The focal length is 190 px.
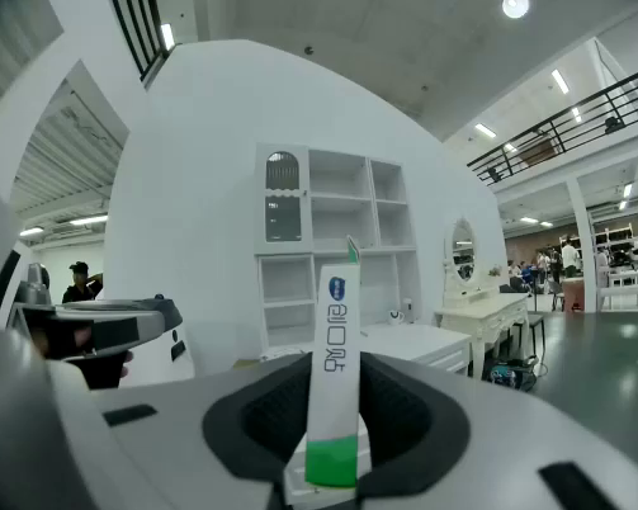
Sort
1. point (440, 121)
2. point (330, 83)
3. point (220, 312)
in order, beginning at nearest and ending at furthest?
1. point (220, 312)
2. point (330, 83)
3. point (440, 121)

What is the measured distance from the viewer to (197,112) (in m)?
1.21

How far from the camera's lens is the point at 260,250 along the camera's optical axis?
3.123 ft

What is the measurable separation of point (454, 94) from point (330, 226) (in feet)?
17.98

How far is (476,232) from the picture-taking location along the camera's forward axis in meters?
1.70

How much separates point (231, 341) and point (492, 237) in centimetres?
286.9

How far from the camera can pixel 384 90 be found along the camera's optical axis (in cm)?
373.6

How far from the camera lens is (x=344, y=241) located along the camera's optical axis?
4.389 ft

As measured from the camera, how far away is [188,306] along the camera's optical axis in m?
1.07

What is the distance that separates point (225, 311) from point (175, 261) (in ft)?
1.47

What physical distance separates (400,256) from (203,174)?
1.53 meters

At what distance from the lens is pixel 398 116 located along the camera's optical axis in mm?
1700

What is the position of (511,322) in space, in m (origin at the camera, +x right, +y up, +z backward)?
(1.619, -0.580, -1.105)

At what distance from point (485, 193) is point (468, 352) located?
2.22 m

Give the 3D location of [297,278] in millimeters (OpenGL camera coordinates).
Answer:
(-139, -150, -1224)

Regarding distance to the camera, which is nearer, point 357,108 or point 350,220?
point 350,220

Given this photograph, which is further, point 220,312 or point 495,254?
point 495,254

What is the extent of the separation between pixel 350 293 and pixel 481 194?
9.122 feet

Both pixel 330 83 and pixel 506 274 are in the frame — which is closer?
pixel 330 83

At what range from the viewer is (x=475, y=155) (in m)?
4.31

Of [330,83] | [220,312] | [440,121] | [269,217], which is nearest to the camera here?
[269,217]

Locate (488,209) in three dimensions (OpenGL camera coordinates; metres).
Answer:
(2.139, 0.590, -1.863)

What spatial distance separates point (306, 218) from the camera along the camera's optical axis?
3.366ft
